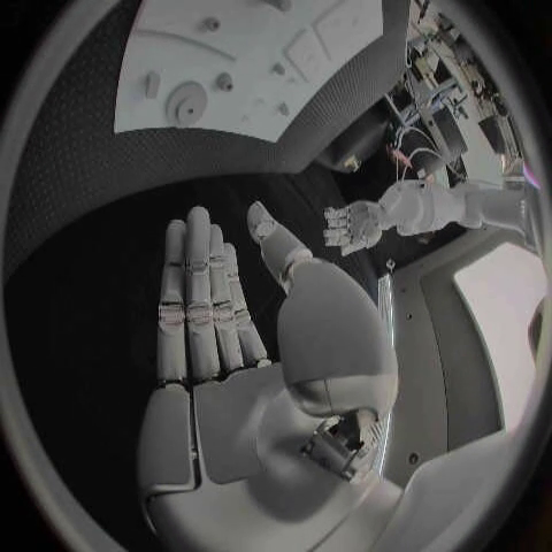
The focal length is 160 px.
**Question:** How far from the spot at x=276, y=119 is the spot at x=186, y=170, in inches?
**Answer:** 9.1 inches

**Question:** Along the viewing direction, how far away is the spot at x=192, y=146, in inches?
**Answer:** 9.1 inches

**Question:** Give the depth of the spot at x=276, y=119 relative to the camera. I need it in inches.
**Answer:** 11.9 inches

**Question:** Need the closer of the spot at x=178, y=128 and the spot at x=190, y=144 to the camera.
**Answer:** the spot at x=178, y=128

**Question:** Next: the spot at x=289, y=158 or the spot at x=186, y=170, which is closer to the camera?
**Answer:** the spot at x=186, y=170

**Question:** distance camera the spot at x=215, y=120
I need it in inches.
**Answer:** 8.3 inches

